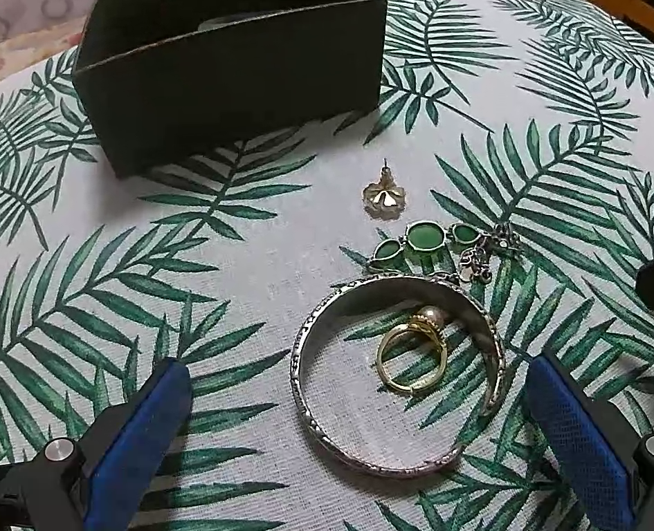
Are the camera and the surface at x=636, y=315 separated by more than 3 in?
Yes
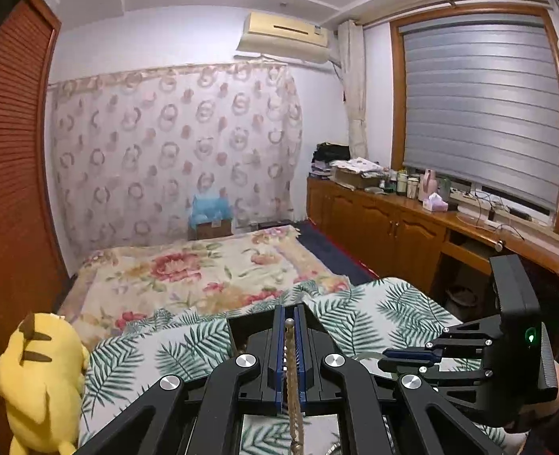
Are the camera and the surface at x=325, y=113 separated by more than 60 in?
Yes
